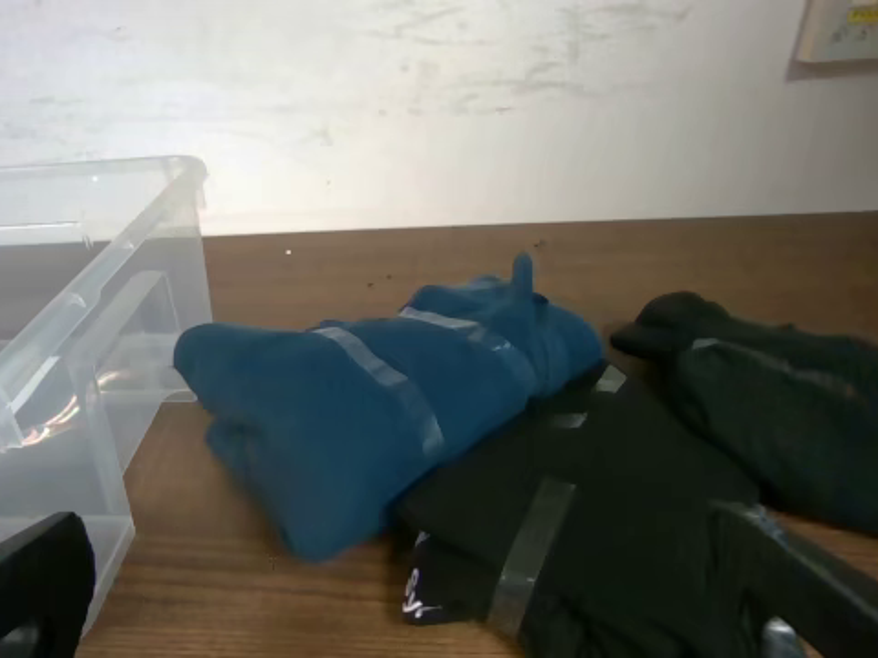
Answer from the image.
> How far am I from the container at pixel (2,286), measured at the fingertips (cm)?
The gap is 40.5 centimetres.
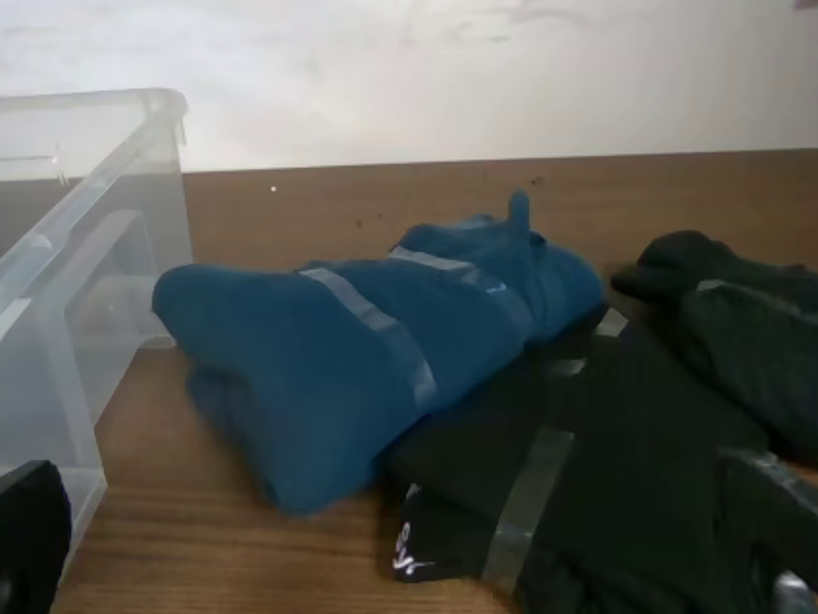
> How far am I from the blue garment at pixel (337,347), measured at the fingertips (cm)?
The gap is 16.9 centimetres.
